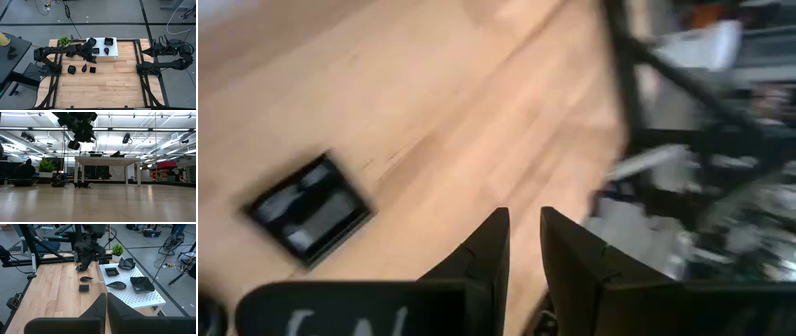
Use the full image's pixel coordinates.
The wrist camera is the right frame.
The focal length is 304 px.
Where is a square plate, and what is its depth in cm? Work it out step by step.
Location: (308, 207)
Edges: (284, 179), (336, 244)
Apparent size = sqrt((336 - 284)^2 + (244 - 179)^2) = 83 px
Physical size ≈ 5.7 cm
Depth = focal length * physical size / apparent size = 304 * 5.7 / 83 = 20.9 cm
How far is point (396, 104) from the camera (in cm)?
24.9
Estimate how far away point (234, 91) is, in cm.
17.3
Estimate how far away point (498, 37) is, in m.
0.329
